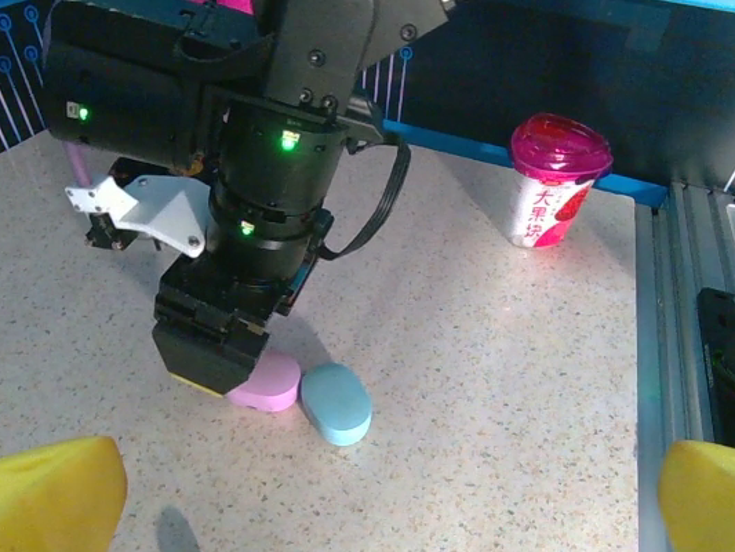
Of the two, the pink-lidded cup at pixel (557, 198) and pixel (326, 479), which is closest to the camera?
Pixel (326, 479) is closer.
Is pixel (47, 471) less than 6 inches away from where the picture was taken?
yep
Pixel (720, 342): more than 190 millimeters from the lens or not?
yep
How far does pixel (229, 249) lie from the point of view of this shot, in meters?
Estimated at 0.273 meters.
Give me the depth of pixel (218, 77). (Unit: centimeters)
It's roughly 21.4 centimeters from the lens.
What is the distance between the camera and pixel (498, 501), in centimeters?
It's roughly 34.3 centimeters from the lens.
